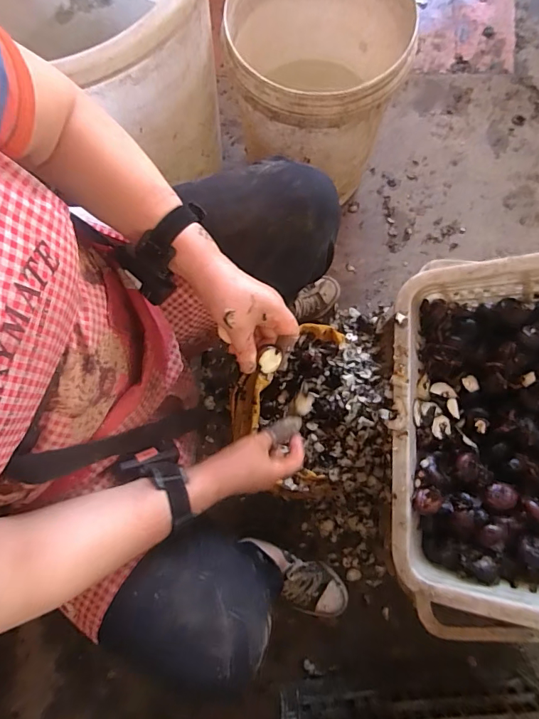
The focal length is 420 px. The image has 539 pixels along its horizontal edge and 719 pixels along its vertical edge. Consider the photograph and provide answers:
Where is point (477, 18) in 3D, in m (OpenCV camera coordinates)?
(0.542, -0.887, 1.087)

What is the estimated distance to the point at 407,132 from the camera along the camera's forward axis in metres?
1.019

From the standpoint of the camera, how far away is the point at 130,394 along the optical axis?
0.444 metres

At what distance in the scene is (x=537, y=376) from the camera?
0.501 meters

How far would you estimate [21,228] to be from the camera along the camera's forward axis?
0.270 m

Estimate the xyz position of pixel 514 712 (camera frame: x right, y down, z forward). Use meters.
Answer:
(0.390, 0.562, 0.663)

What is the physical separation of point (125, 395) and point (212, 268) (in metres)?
0.164

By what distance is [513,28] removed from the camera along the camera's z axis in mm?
1070

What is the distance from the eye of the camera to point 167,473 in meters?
0.444

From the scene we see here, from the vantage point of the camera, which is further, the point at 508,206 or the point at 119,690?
the point at 508,206

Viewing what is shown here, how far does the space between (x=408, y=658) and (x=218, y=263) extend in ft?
2.677

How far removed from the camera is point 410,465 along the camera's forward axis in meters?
0.476

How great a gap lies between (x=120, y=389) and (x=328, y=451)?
0.450m

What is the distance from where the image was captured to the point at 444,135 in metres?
1.021

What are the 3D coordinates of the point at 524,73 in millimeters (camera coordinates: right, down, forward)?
(638, -715, 1044)

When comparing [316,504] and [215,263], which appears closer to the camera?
[215,263]

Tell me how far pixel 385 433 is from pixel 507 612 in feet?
1.123

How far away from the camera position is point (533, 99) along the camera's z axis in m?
1.022

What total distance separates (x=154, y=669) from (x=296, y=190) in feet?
1.736

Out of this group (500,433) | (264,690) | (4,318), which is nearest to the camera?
(4,318)

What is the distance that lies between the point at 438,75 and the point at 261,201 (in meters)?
0.881

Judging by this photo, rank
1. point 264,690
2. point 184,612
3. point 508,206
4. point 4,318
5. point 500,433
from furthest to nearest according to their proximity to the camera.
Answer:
point 508,206
point 264,690
point 500,433
point 184,612
point 4,318

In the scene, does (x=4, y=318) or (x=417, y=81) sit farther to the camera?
(x=417, y=81)
